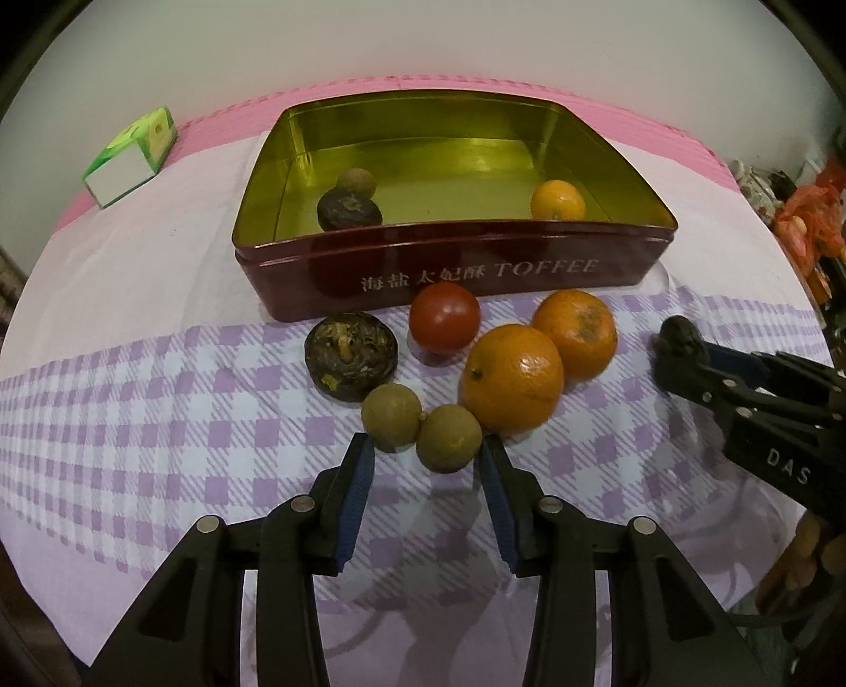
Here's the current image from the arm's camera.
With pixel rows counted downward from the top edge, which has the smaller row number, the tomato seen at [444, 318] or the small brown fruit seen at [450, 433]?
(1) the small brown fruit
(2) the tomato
(2) the tomato
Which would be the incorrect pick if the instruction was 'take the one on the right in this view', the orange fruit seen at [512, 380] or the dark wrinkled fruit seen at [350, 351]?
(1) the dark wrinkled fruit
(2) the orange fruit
(1) the dark wrinkled fruit
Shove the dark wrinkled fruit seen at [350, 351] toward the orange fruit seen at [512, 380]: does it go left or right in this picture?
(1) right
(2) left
(1) right
